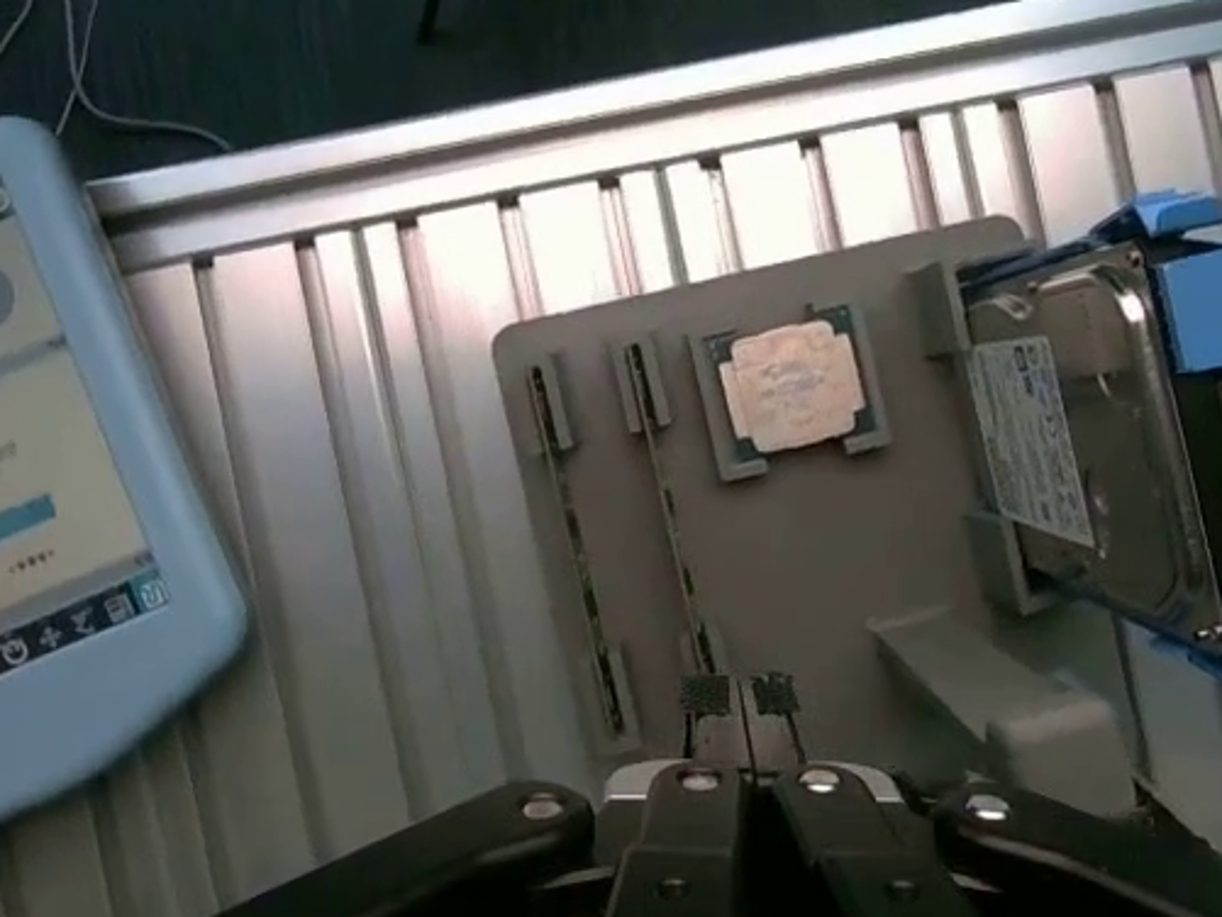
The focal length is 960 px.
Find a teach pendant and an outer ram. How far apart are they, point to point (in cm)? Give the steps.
Teach pendant: pixel (25, 496), depth ≈ 33.3 cm
Outer ram: pixel (576, 547), depth ≈ 36.1 cm
Difference in the image plane ≈ 19.2 cm
Depth difference = 36.1 - 33.3 = 2.8 cm
Straight-line distance = sqrt(difference in the image plane^2 + depth difference^2) = sqrt(19.2^2 + 2.8^2) = 19.4 cm
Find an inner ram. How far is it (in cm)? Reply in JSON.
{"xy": [669, 520], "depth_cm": 35.6}
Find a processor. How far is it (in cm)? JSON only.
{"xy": [798, 388], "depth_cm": 35.1}
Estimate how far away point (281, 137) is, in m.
1.19
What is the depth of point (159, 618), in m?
0.33
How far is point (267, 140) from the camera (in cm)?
118.5
